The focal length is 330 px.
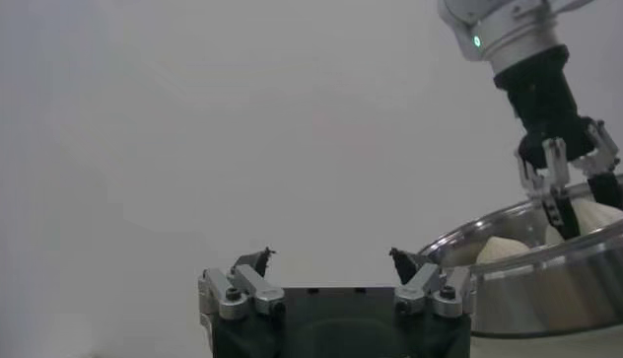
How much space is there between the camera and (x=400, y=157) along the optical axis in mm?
720

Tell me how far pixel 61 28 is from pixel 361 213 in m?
0.759

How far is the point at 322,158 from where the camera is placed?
713 mm

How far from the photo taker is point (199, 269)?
0.685 m

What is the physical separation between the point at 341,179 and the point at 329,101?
178mm

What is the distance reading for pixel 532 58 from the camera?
0.938 ft

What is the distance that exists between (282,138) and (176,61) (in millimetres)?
284

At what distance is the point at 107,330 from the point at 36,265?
20.1 cm

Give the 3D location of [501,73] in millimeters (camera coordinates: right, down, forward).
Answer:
(181, -100, 305)

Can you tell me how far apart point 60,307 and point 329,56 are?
0.783 metres

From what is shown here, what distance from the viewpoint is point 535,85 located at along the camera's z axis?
0.292 metres

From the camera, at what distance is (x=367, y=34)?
2.417ft

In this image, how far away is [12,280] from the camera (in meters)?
0.670

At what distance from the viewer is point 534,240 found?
48.0 cm

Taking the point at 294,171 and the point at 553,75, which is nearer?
the point at 553,75

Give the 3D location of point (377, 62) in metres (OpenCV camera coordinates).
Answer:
(0.149, -0.263, 0.734)

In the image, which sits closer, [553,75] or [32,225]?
[553,75]

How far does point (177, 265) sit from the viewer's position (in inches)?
26.89

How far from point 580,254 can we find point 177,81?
28.69 inches

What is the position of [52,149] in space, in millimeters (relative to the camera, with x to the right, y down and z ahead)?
(-547, -62, 683)

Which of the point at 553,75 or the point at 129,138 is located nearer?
the point at 553,75
